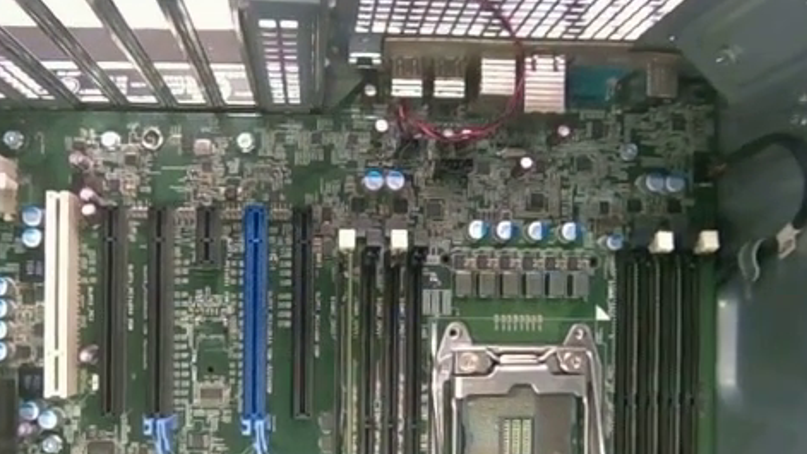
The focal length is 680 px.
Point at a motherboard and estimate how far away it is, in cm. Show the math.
Location: (281, 334)
Endpoints: (23, 396), (711, 382)
Size in the image = √((711 − 23)² + (396 − 382)²) = 688 px
Real size ≈ 31.1 cm
Depth = focal length × real size / size in the image = 680 × 31.1 / 688 = 30.7 cm
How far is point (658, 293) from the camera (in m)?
0.305
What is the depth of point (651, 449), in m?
0.306
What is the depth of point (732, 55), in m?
0.237
